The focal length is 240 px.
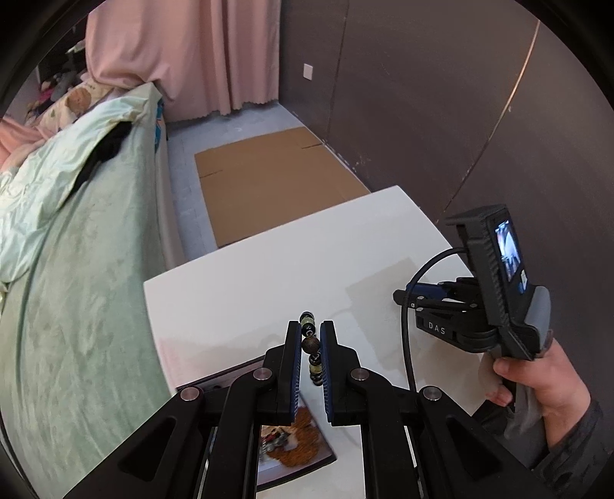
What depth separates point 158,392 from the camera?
0.208m

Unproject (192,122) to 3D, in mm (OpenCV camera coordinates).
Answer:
(-806, -1005, 1272)

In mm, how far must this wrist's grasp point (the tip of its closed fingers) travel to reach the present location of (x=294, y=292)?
154

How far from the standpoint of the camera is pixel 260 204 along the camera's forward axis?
3.080 ft

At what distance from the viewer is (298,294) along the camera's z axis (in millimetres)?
282

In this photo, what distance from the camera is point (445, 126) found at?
1.712 ft

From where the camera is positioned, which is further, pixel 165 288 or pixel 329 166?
pixel 329 166

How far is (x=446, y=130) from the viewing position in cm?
52.6

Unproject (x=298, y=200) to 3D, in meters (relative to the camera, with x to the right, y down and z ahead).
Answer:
(-0.042, -0.279, 0.963)

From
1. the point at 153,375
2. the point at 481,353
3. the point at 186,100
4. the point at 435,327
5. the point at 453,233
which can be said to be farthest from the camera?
the point at 186,100

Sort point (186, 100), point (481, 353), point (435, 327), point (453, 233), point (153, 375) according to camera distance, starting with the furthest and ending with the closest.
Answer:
point (186, 100), point (453, 233), point (481, 353), point (153, 375), point (435, 327)

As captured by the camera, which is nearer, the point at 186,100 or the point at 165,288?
the point at 165,288

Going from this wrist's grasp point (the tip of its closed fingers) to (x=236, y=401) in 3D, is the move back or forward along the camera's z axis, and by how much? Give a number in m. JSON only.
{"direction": "back", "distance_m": 0.067}

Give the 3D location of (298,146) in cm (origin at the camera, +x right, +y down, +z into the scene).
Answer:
(-5.4, -64.6, 115.2)

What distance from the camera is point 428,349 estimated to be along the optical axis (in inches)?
10.08

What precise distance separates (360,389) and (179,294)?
266 millimetres

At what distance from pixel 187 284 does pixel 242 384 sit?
243 millimetres

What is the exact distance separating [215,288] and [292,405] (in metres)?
0.235

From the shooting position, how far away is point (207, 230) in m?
0.859

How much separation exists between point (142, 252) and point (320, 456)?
0.377m

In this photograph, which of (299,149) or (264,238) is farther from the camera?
(299,149)

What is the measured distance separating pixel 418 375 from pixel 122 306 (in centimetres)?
39.9

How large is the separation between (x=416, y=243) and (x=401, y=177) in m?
0.589

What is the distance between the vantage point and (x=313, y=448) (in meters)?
0.153

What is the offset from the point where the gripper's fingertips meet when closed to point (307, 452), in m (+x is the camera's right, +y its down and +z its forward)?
(-0.001, 0.118, 0.020)

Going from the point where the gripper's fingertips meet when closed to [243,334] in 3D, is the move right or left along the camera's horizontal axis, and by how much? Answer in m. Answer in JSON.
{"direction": "left", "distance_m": 0.074}

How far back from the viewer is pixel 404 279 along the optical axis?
30.1 cm
